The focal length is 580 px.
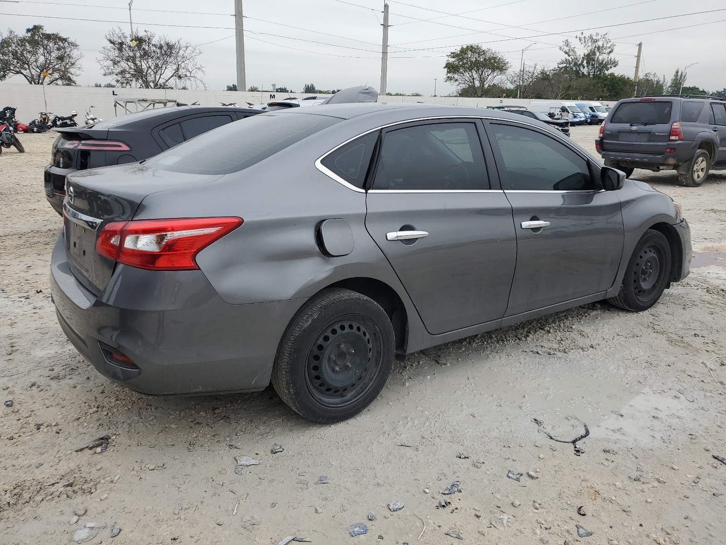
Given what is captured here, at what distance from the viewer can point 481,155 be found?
3.52m

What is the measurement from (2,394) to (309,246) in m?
2.05

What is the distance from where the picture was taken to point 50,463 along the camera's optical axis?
2.67m

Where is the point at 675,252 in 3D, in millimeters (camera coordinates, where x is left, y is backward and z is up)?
(-2611, -4816, 168)

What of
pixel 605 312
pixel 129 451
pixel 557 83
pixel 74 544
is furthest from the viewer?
pixel 557 83

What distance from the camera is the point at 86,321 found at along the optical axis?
262 cm

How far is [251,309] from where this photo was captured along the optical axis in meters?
2.56

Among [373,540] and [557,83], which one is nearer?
[373,540]

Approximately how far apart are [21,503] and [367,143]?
7.49 ft

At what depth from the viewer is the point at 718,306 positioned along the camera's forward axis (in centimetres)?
498

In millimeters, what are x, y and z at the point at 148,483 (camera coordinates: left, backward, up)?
(952, -2562, -934)

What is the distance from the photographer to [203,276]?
8.01 feet

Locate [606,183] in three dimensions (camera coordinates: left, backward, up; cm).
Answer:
(-173, -411, 63)

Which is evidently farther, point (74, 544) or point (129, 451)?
point (129, 451)

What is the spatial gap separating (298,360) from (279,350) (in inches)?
4.1

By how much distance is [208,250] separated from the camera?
8.06ft

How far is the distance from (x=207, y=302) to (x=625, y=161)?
11453 millimetres

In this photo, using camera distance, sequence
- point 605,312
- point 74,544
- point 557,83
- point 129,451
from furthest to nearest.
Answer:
point 557,83
point 605,312
point 129,451
point 74,544

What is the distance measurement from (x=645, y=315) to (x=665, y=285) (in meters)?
0.39

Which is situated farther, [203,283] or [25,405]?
[25,405]

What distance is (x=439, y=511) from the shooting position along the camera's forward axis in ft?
7.93

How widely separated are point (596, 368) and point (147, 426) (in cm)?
275

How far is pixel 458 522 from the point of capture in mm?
2352
